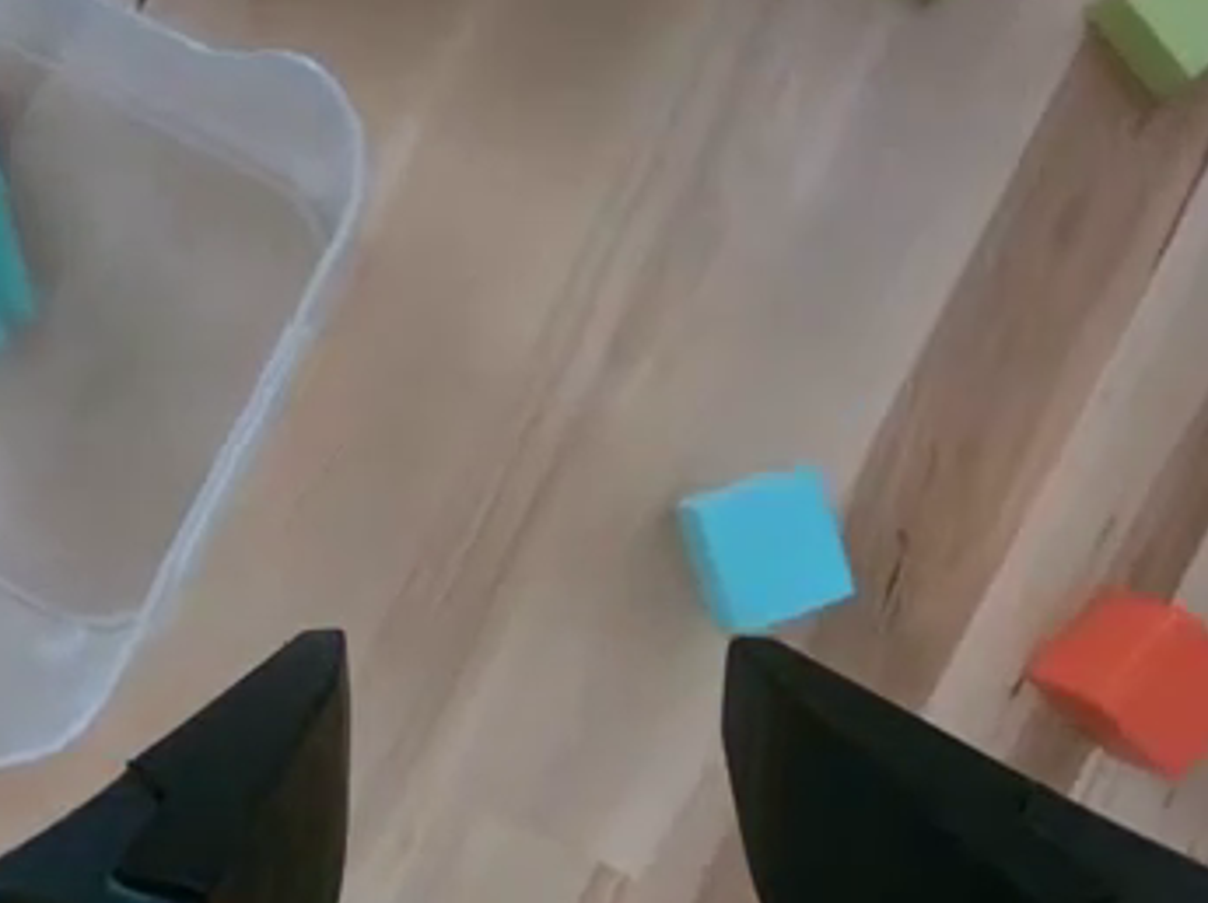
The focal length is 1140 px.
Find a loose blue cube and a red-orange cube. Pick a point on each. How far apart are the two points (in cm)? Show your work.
Loose blue cube: at (765, 544), depth ≈ 25.1 cm
Red-orange cube: at (1143, 680), depth ≈ 25.4 cm
Gap in the image plane ≈ 9.2 cm
Depth gap = 25.4 - 25.1 = 0.3 cm
Distance = sqrt(gap in the image plane^2 + depth gap^2) = sqrt(9.2^2 + 0.3^2) = 9.2 cm
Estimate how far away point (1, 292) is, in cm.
26.0
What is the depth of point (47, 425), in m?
0.272
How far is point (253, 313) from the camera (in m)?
0.273
